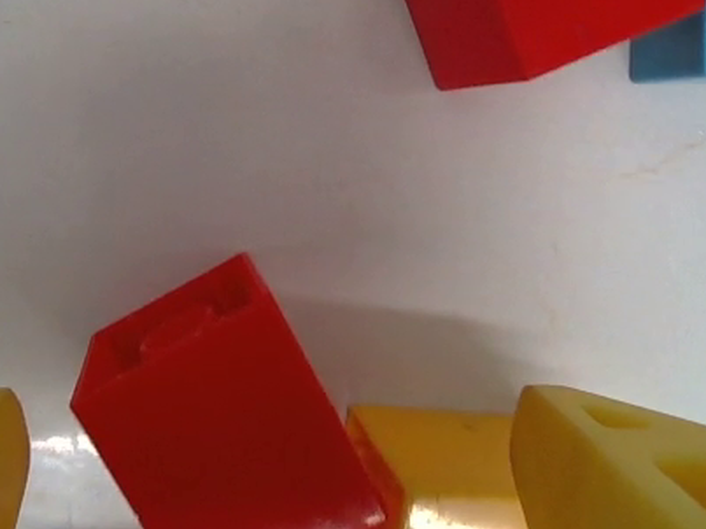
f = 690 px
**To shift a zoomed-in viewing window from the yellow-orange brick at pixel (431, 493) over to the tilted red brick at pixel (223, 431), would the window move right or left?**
Left

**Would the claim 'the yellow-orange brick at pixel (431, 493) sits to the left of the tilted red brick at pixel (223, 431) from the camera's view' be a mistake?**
Yes

